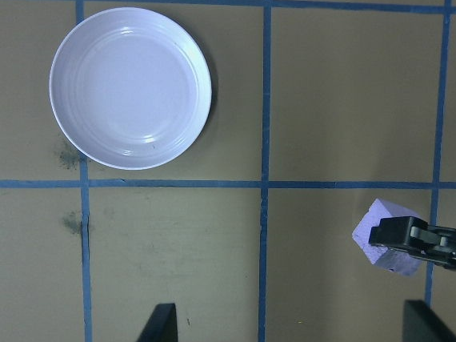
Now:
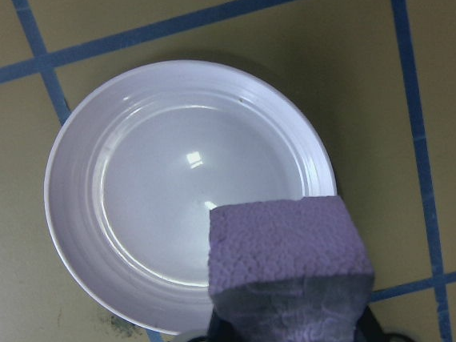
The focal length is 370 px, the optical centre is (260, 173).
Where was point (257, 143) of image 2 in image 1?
[178, 69]
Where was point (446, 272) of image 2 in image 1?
[270, 180]
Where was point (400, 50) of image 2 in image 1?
[263, 44]
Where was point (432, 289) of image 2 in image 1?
[259, 189]
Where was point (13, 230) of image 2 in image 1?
[24, 80]
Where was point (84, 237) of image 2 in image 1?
[66, 91]
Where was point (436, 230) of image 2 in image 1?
[267, 151]
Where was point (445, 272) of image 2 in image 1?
[269, 180]
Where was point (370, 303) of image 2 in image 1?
[221, 187]
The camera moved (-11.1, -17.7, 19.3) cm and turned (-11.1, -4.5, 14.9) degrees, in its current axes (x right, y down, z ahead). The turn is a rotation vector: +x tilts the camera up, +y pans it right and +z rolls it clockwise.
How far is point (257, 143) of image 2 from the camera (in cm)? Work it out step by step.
In image 1: (178, 69)
Lens distortion: small
Without the rotation = (178, 69) rotated by (11.1, 4.5, -14.9) degrees = (168, 13)
Disparity in y = 13 − 143 = -130 px
Pixels from centre = 13 − 173 = -160 px
Depth = (focal length × move down − pixels from centre × move ahead) / disparity = (370 × (-17.7) − (-160) × 19.3) / (-130) = (-6549 − (-3088)) / (-130) = -3461 / (-130) = 26.6 cm
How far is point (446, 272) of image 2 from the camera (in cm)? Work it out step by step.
In image 1: (270, 180)
Lens distortion: small
Without the rotation = (270, 180) rotated by (11.1, 4.5, -14.9) degrees = (291, 102)
Disparity in y = 102 − 272 = -170 px
Pixels from centre = 102 − 173 = -71 px
Depth = (focal length × move down − pixels from centre × move ahead) / disparity = (370 × (-17.7) − (-71) × 19.3) / (-170) = (-6549 − (-1370.3)) / (-170) = -5178.7 / (-170) = 30.5 cm
